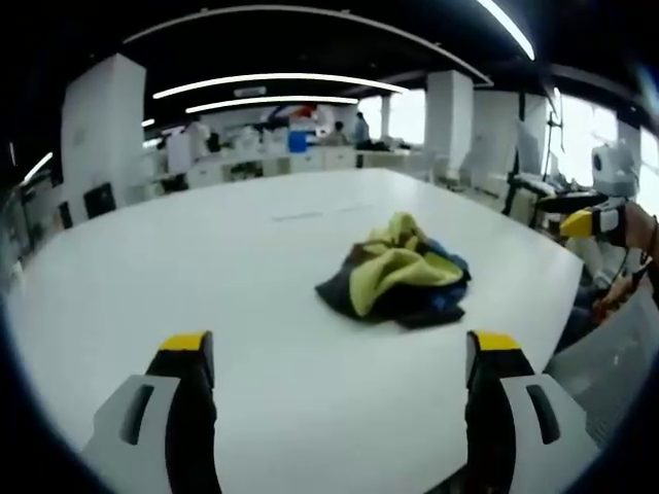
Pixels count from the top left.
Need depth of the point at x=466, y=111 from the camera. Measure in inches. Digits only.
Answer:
130.1
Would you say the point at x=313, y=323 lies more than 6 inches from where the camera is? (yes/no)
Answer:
yes
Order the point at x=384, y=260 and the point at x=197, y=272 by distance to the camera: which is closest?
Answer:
point at x=384, y=260
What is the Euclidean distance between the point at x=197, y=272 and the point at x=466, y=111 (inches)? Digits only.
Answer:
195.4
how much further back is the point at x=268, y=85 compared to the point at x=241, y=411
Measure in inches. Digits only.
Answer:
180.3
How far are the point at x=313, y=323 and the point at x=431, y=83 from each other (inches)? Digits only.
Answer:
201.4
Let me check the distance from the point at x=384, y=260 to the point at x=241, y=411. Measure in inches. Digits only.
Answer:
8.8
